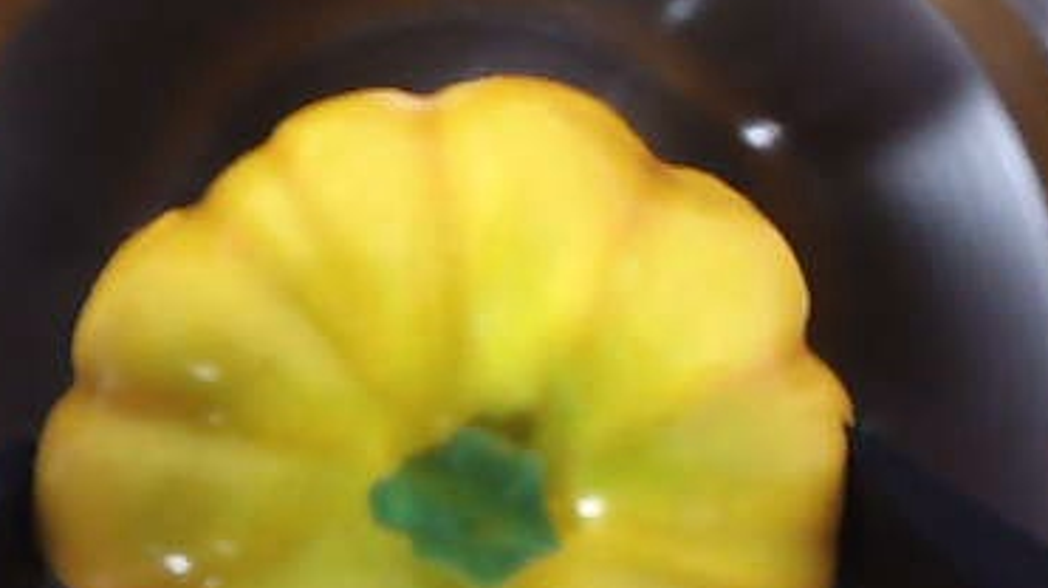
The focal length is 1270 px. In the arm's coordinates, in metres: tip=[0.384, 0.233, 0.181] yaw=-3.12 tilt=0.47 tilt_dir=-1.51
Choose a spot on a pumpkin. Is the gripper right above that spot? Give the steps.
Pumpkin: at (453, 453)
Spot straight below the gripper: (445, 480)
Offset right in the image ≈ 0.001 m
Offset up in the image ≈ 0.006 m
Image right, in the arm's axes = (cos(yaw), sin(yaw)) = (cos(-3.12), sin(-3.12)) = (-1.000, -0.022)
Image up, in the arm's axes = (-sin(yaw), cos(yaw)) = (0.022, -1.000)
Move = offset right × image right + offset up × image up = 0.001 × (-1.000, -0.022) + 0.006 × (0.022, -1.000) = (-0.001, -0.006) m
Target = tip + move = (0.384, 0.233) + (-0.001, -0.006) = (0.383, 0.227) m
Distance to move = √((-0.001)² + (-0.006)²) = 0.006 m
Lined up (within 0.02 m)? 0.006 < 0.02, so yes
